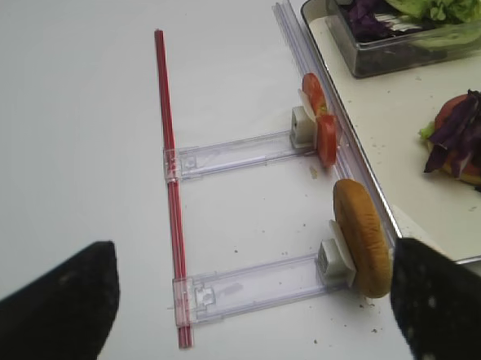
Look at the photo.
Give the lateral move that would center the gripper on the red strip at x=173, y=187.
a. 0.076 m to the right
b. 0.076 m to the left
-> b. 0.076 m to the left
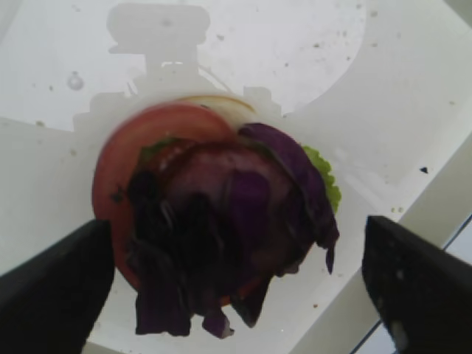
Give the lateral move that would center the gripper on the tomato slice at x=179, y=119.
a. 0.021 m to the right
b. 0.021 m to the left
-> b. 0.021 m to the left
